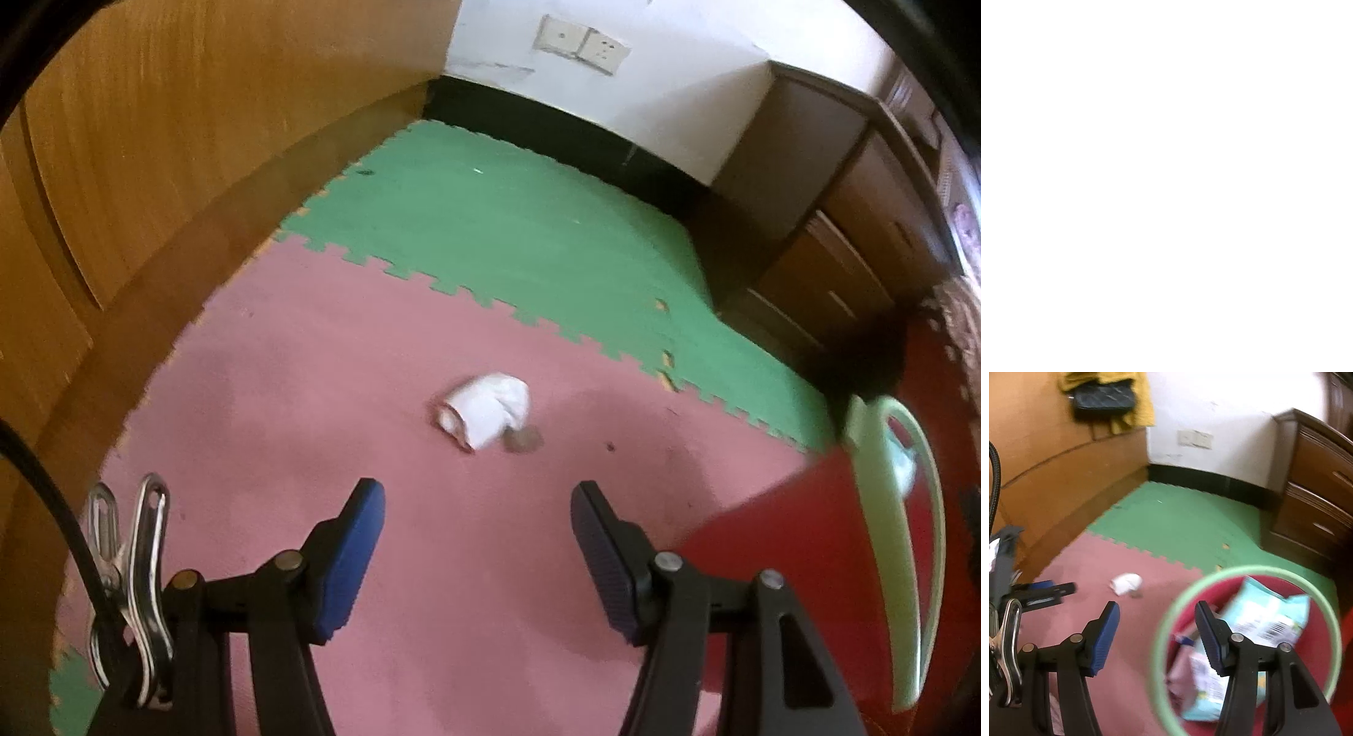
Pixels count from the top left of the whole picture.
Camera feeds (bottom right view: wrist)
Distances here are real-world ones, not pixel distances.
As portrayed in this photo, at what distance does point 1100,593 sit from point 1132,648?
18.5 centimetres

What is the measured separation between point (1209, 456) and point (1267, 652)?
0.890 meters

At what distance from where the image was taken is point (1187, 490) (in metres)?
0.904

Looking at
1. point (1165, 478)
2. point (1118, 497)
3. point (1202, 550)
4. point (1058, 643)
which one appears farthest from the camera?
point (1165, 478)

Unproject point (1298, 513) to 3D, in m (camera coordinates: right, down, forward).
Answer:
(0.404, -0.131, 0.424)

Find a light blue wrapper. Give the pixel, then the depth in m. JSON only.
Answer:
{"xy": [1267, 618], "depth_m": 0.167}

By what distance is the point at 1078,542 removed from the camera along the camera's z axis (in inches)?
23.41

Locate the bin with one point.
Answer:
[1325,604]

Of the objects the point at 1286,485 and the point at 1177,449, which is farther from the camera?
the point at 1177,449

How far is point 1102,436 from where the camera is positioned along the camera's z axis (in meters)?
0.511

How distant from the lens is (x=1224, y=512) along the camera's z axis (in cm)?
75.8

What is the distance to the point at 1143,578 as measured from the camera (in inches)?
19.35

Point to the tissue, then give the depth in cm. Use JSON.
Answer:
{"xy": [1126, 583], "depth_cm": 44.7}

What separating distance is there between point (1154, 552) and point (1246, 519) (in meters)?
0.453

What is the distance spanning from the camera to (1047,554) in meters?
0.505

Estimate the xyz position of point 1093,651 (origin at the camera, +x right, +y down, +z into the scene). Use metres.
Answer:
(-0.035, 0.045, 0.064)

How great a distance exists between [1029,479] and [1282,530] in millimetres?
797

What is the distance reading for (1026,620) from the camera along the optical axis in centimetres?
35.7

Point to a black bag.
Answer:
(1107, 397)

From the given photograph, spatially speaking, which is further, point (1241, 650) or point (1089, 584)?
point (1089, 584)

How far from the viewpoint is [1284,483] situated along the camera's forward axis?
0.402 m
